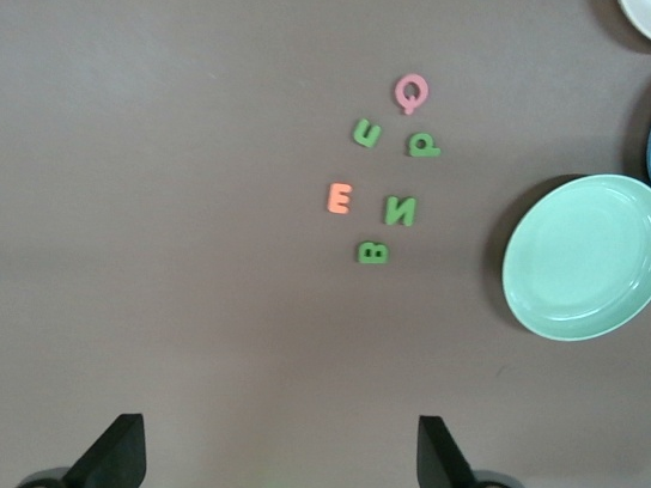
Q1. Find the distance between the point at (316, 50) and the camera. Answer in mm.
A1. 470 mm.

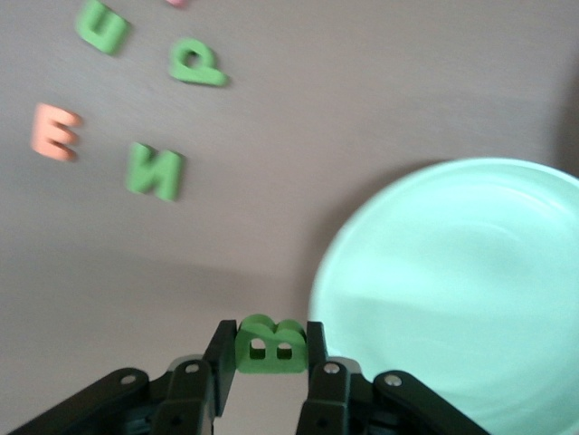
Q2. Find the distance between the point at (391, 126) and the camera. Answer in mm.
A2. 219 mm.

